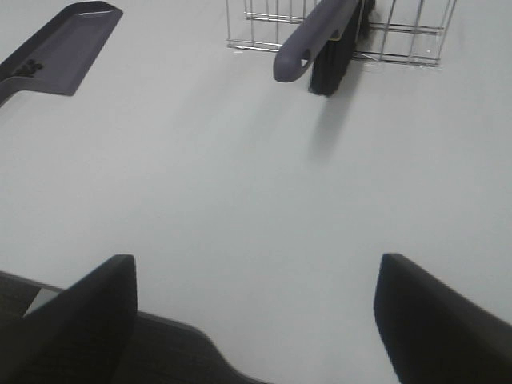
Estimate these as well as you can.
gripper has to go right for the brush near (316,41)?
yes
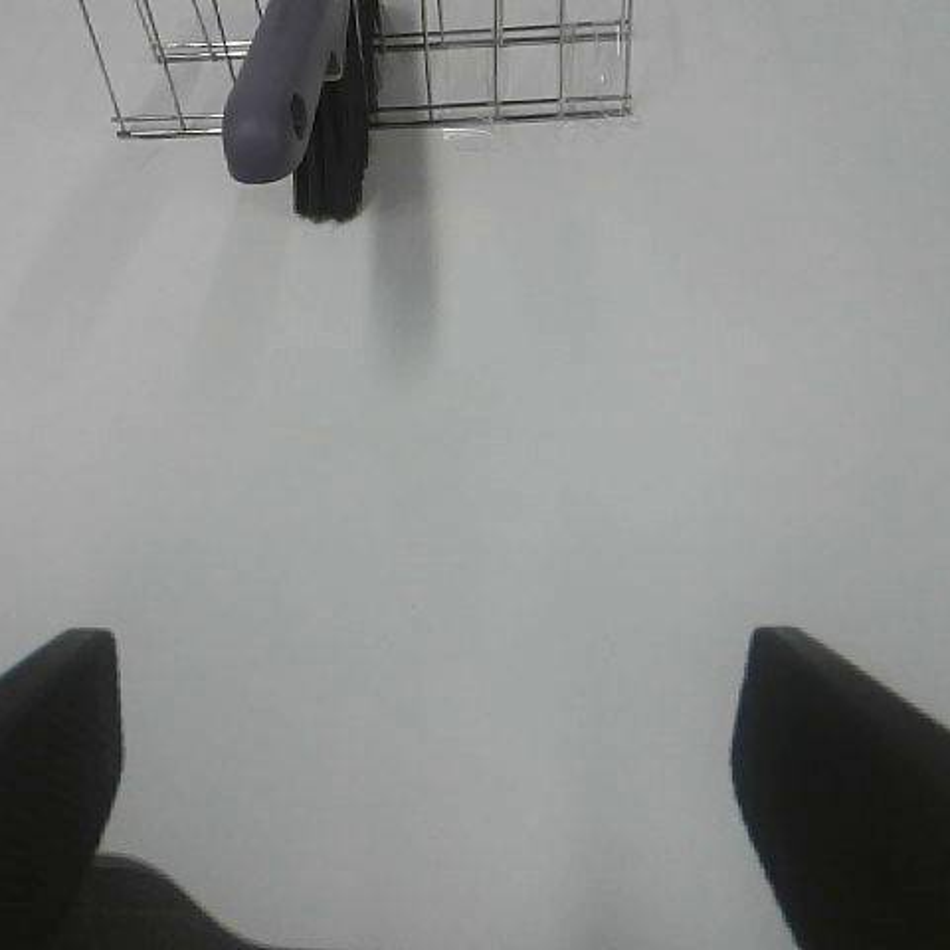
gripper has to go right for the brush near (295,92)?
no
